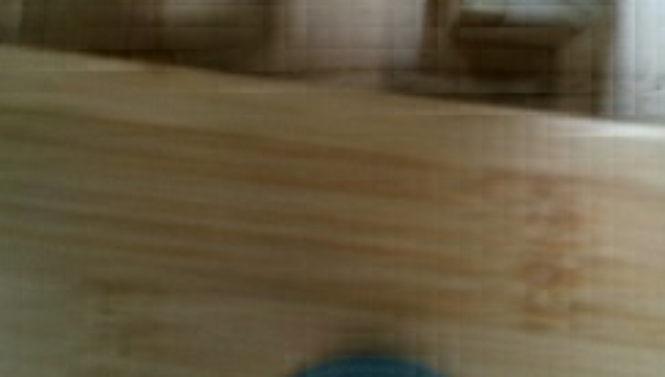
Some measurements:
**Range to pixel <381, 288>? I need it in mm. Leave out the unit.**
118

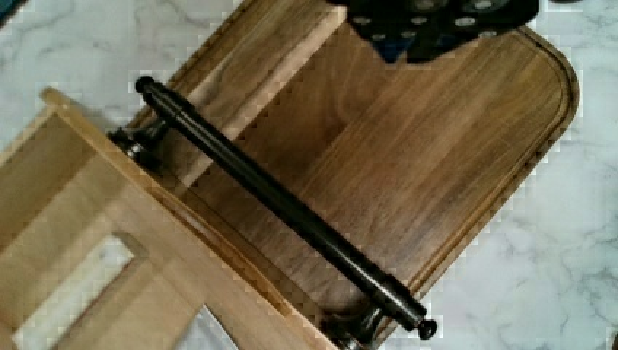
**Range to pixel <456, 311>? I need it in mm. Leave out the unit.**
396

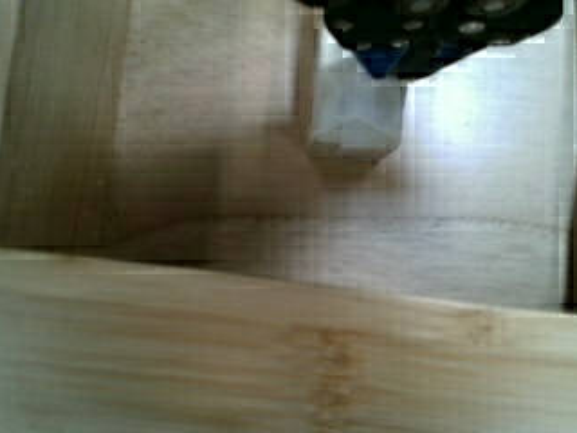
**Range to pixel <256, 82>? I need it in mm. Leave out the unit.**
220

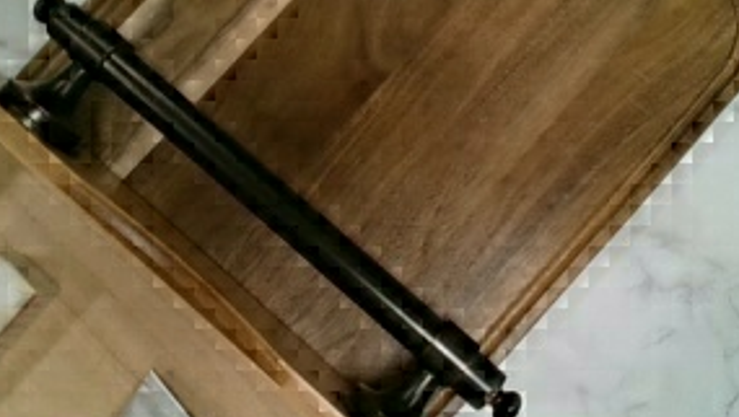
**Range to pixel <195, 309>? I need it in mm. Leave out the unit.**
350

